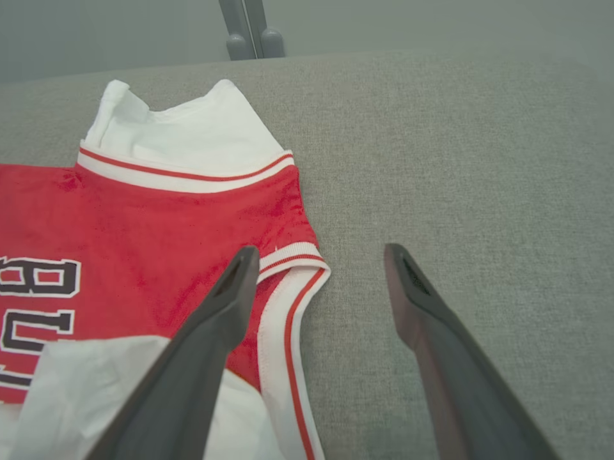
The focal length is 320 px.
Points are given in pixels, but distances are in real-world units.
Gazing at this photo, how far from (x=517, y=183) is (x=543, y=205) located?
0.022 m

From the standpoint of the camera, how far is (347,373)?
0.161m

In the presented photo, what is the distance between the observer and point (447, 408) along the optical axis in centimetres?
6.1

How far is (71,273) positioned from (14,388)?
0.219 feet

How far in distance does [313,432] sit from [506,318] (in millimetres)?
118

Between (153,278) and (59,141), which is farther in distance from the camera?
(59,141)

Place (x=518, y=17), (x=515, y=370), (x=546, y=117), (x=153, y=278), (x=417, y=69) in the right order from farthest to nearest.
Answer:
(x=518, y=17)
(x=417, y=69)
(x=546, y=117)
(x=153, y=278)
(x=515, y=370)

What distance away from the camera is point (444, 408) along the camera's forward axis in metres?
0.062

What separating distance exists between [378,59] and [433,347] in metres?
0.303

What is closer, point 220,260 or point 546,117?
point 220,260

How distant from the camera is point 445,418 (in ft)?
0.205

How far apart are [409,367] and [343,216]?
9.6 cm

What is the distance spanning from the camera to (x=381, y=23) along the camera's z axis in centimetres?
56.4

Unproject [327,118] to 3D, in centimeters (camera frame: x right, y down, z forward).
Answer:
(1.7, -9.1, 25.7)

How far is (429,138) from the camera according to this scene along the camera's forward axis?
238 millimetres

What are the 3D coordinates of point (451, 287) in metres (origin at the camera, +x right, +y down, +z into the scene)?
(0.083, 0.033, 0.179)

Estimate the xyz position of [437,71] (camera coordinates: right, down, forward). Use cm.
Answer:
(11.9, -14.5, 28.5)

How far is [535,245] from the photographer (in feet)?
0.622

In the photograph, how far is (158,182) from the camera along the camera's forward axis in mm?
212

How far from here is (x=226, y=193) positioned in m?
0.209

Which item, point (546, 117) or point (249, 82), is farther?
point (249, 82)

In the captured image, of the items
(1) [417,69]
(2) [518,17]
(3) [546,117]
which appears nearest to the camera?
(3) [546,117]

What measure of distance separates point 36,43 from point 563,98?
0.858 metres
